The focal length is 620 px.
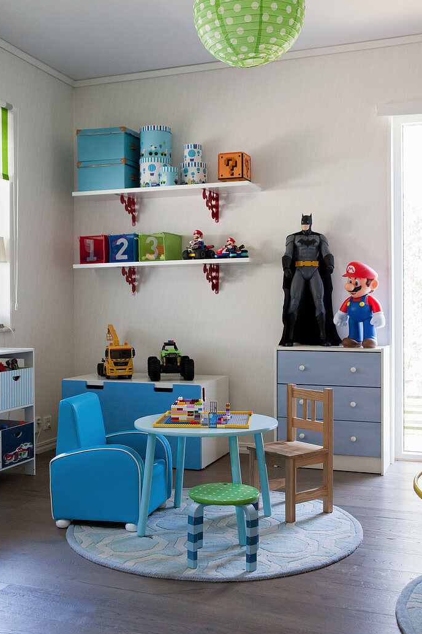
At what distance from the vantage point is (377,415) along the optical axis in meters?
3.88

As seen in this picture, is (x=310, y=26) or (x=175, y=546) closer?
(x=175, y=546)

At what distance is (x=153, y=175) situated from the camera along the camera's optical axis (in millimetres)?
4552

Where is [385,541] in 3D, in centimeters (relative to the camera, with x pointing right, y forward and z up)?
(80, 285, -102)

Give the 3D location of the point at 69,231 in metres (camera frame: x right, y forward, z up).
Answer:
(-1.16, 5.08, 0.70)

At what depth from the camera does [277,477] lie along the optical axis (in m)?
3.84

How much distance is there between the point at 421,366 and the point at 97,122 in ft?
10.3

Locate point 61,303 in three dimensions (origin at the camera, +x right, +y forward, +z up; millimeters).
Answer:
(-1197, 4967, 106)

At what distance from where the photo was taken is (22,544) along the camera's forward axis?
9.24ft

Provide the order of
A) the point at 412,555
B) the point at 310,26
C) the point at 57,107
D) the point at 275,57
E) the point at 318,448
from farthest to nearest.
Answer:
the point at 57,107
the point at 310,26
the point at 318,448
the point at 412,555
the point at 275,57

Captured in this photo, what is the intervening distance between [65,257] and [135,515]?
104 inches

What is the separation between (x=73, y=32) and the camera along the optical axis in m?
4.12

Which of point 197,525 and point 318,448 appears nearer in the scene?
point 197,525

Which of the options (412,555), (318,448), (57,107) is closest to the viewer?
(412,555)

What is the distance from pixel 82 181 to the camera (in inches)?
187

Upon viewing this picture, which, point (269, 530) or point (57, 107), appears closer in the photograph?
point (269, 530)

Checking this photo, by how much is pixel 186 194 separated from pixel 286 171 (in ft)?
2.53

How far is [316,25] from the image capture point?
4028 mm

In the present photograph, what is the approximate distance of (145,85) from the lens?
490cm

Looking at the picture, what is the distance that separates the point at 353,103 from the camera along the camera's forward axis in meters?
4.36

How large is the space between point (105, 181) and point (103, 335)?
1239mm

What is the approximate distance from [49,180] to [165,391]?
6.27 ft

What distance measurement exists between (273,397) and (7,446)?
1871mm
